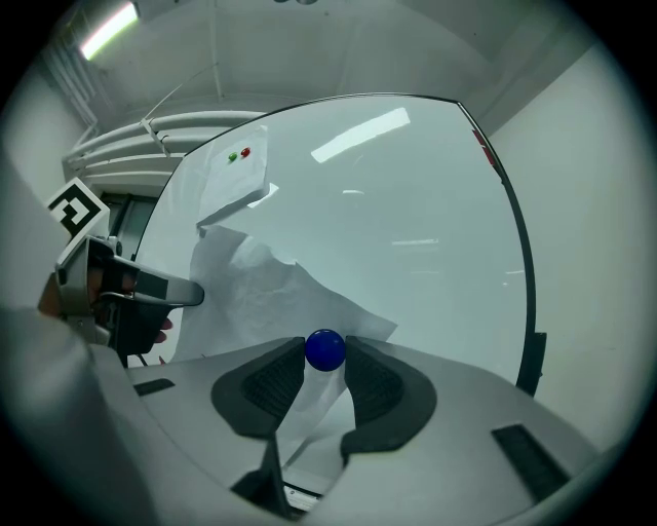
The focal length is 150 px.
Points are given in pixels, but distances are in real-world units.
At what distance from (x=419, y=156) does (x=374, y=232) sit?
170 millimetres

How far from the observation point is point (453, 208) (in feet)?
0.580

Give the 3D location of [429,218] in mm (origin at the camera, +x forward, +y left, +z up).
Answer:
(181, -134, 56)

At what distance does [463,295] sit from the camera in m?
0.147

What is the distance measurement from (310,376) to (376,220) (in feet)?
0.700

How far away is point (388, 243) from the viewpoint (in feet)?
0.608

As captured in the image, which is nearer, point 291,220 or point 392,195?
point 392,195

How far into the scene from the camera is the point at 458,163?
0.192 m

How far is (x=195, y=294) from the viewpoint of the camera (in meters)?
0.135

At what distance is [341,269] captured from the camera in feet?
0.618

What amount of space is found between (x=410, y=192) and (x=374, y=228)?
81 mm

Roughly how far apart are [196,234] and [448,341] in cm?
48.5

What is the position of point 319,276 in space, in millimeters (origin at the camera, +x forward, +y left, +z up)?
(192, 11, -20)

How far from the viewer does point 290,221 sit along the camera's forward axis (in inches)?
9.05

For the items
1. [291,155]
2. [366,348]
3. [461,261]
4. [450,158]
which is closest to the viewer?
[366,348]

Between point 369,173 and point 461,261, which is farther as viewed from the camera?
point 369,173

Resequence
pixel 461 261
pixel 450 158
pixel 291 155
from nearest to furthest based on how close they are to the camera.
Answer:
1. pixel 461 261
2. pixel 450 158
3. pixel 291 155

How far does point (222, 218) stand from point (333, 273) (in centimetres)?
26.2

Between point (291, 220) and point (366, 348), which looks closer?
point (366, 348)

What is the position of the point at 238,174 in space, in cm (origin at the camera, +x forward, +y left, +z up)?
(30.5, 21.0, 20.2)

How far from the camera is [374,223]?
197 millimetres

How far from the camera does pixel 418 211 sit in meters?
0.188
